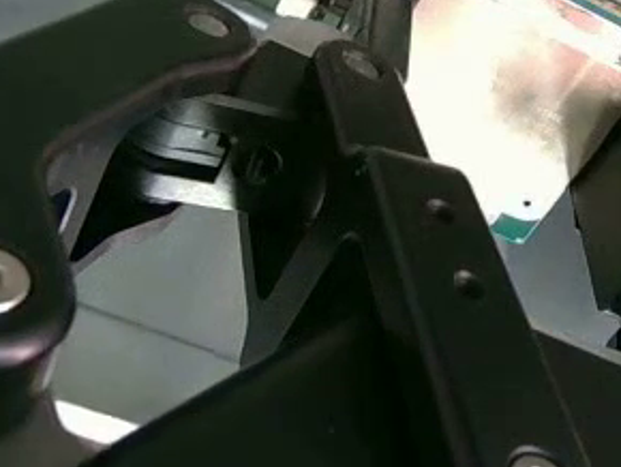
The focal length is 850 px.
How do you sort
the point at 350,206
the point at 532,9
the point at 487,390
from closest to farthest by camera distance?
the point at 487,390 < the point at 350,206 < the point at 532,9

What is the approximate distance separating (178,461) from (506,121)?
102mm

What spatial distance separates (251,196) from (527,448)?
0.193 feet

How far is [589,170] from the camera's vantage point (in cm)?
15.4

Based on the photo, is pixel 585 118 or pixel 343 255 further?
pixel 585 118

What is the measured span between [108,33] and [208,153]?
2.0 centimetres

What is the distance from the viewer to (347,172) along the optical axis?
9.6cm

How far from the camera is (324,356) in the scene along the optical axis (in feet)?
0.259

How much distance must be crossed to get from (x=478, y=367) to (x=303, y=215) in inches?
1.77

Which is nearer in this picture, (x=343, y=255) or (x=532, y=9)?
(x=343, y=255)

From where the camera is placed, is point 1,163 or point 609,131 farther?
point 609,131

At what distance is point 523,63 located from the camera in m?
0.145

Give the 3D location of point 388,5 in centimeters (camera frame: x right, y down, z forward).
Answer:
(1.3, -3.8, 13.9)

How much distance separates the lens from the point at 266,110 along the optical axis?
0.110 metres

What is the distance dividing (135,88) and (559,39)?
81mm

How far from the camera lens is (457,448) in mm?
67

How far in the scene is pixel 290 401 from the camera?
7.4 cm

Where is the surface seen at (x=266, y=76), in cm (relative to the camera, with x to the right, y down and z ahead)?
(-0.6, -2.1, 11.5)

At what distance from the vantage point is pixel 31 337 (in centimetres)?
6.8

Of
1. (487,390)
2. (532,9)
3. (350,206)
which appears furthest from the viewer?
(532,9)

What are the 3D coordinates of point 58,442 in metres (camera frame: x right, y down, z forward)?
(-0.019, 0.016, 0.072)

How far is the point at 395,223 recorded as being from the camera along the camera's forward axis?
0.279 feet
